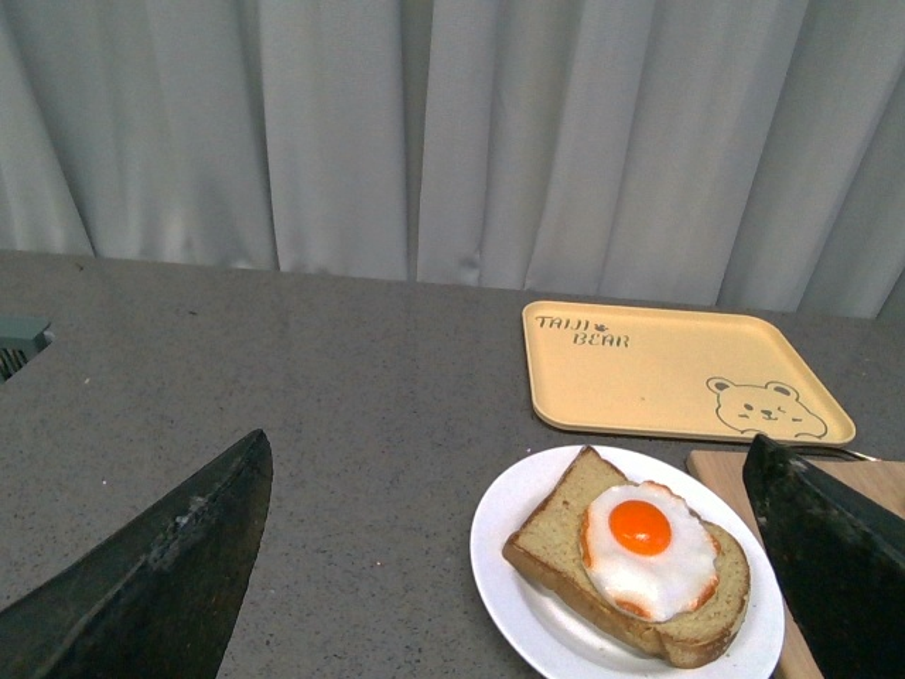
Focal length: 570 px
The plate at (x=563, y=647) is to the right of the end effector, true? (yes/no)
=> yes
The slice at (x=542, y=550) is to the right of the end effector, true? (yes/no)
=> yes
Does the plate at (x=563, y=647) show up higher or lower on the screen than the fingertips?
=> In the picture, the plate at (x=563, y=647) appears lower than the fingertips.
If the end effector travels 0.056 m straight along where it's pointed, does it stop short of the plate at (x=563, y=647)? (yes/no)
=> yes
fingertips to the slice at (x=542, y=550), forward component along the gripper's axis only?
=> Roughly 15.9 cm ahead of the tips.
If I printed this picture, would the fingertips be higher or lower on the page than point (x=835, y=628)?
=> The fingertips are higher in the picture.
